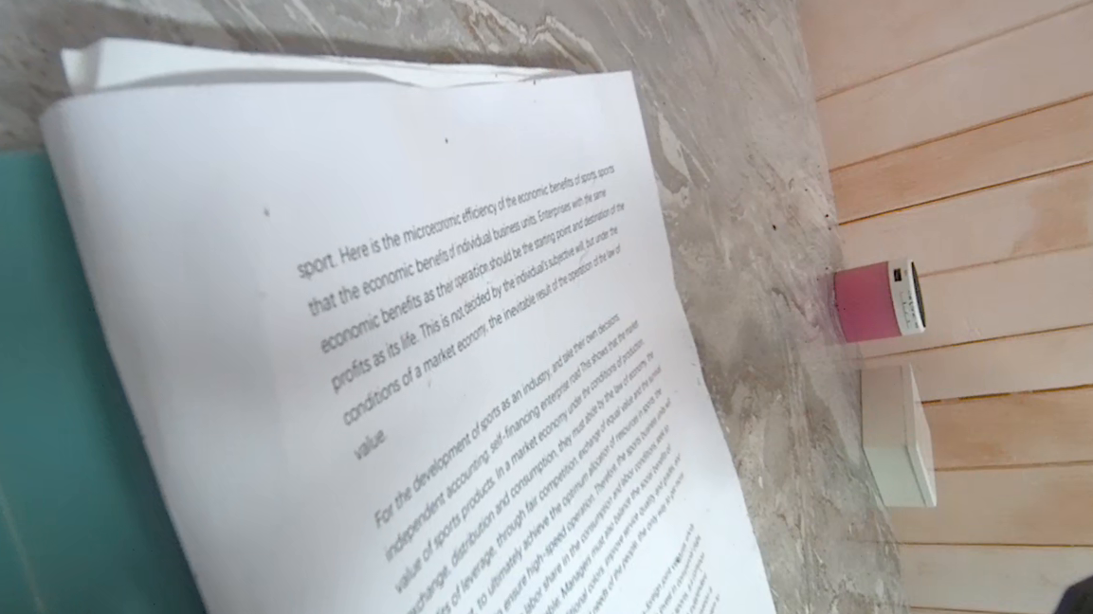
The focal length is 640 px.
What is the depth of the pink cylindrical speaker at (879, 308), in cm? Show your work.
Real size ≈ 5.9 cm
Opposite edges: (873, 264), (884, 337)
Size in pixels = √((884 − 873)² + (337 − 264)²) = 74 px
Depth = focal length × real size ÷ size in pixels = 640 × 5.9 ÷ 74 = 51.0 cm
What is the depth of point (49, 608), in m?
0.085
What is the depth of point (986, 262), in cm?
61.8
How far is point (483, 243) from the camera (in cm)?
16.8
